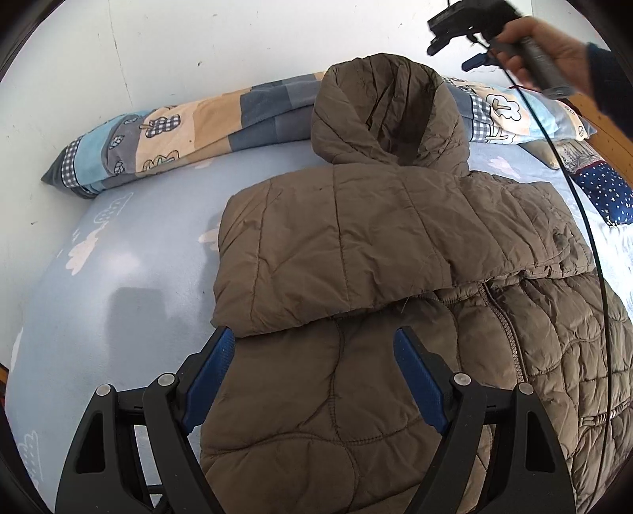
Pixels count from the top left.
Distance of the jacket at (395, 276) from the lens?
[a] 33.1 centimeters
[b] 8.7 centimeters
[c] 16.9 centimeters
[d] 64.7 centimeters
[c]
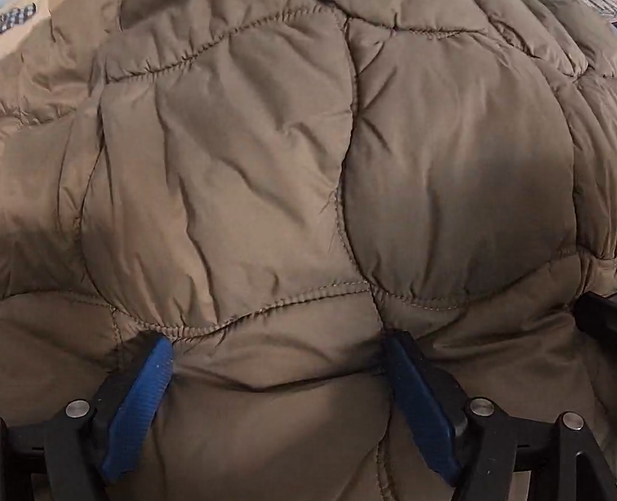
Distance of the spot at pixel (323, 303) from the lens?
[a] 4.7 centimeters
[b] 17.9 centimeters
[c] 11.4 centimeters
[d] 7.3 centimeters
[c]
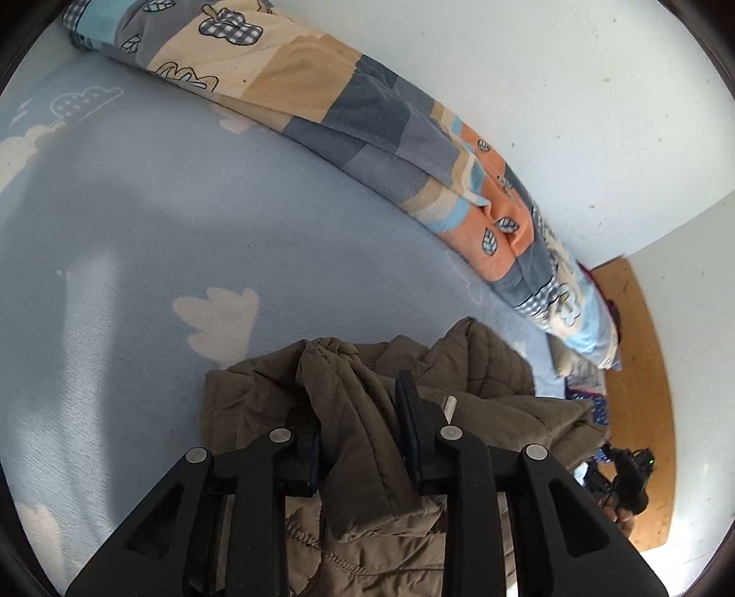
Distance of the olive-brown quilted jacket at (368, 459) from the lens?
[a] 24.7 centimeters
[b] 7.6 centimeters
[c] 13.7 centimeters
[b]
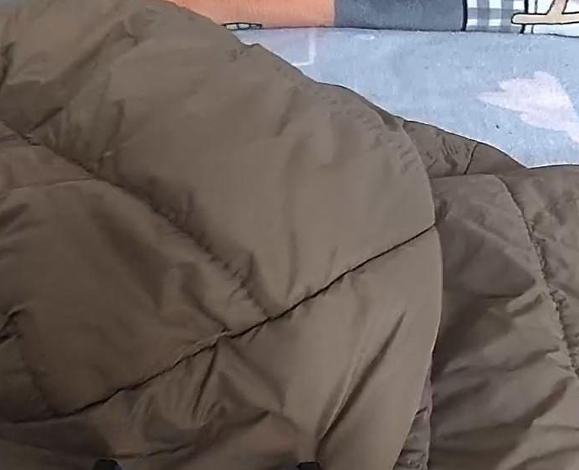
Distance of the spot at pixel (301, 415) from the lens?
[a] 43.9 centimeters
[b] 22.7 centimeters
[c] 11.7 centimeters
[c]
